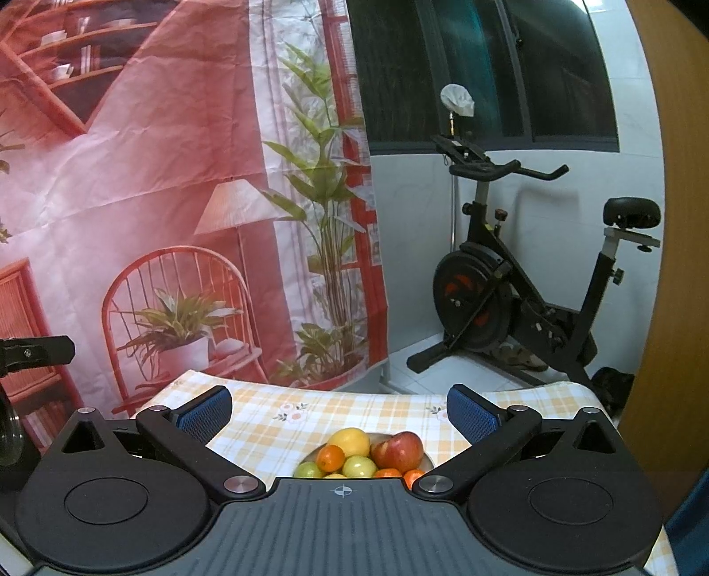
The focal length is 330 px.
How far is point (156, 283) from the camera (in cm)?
70.5
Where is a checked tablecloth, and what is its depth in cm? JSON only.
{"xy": [310, 417], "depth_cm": 57.2}
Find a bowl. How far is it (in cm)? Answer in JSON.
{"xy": [428, 461], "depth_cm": 39.7}
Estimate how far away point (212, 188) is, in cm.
73.8
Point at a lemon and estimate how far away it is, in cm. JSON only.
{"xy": [350, 442], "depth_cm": 42.7}
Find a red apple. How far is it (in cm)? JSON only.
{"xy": [399, 451], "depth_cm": 38.9}
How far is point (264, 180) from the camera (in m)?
0.821
